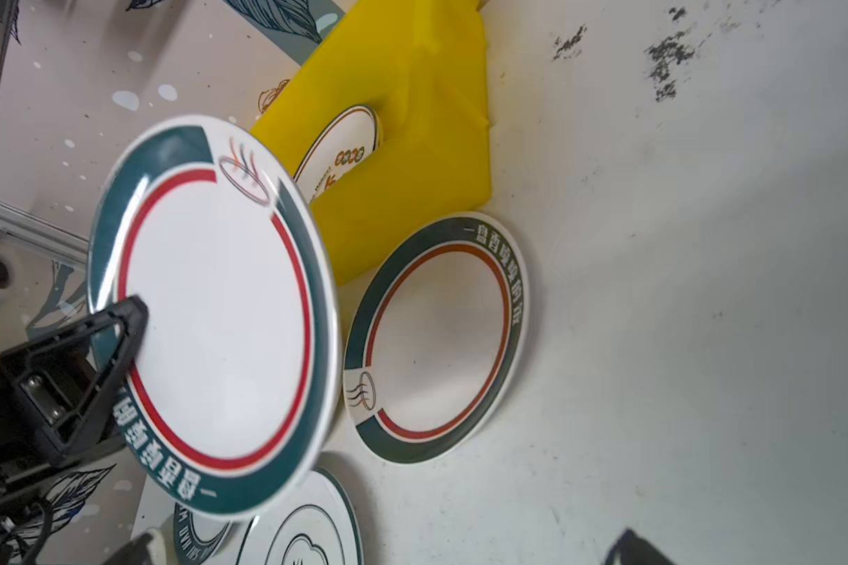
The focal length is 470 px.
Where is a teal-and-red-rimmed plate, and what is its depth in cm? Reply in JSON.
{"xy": [203, 238], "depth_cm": 23.0}
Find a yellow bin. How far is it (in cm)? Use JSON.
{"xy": [428, 68], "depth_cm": 32.2}
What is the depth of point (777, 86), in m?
0.233
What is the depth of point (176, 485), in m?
0.245
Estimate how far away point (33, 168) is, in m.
0.716
